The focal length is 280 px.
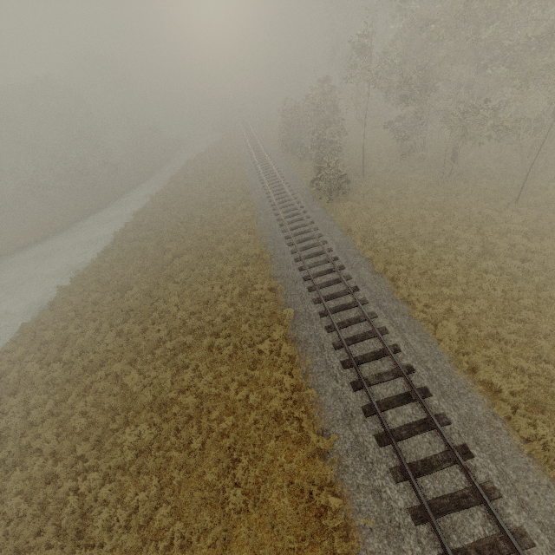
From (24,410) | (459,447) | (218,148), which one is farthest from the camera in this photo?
(218,148)

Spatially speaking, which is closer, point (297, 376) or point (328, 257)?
point (297, 376)

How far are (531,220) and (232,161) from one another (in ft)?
110

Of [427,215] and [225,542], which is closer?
[225,542]

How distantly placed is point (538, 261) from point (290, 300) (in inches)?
500

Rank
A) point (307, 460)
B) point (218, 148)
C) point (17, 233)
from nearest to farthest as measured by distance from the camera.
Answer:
point (307, 460) < point (17, 233) < point (218, 148)

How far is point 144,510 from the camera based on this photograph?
9.57 metres

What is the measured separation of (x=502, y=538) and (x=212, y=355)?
37.6ft

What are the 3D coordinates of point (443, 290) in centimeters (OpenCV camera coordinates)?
(816, 66, 1363)

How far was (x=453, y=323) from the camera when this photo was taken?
1209cm

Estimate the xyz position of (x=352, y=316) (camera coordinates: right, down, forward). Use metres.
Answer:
(3.60, 1.89, 13.30)

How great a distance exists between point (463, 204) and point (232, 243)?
54.3 ft

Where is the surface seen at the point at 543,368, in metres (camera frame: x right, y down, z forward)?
(9.67, 3.30, 10.09)

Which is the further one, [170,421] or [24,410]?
[24,410]

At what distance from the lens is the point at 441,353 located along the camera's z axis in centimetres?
1120

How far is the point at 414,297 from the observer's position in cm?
1368

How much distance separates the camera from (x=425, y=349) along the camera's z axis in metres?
11.4

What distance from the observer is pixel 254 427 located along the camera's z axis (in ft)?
35.7

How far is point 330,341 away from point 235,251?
11465mm

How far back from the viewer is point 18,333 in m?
19.0
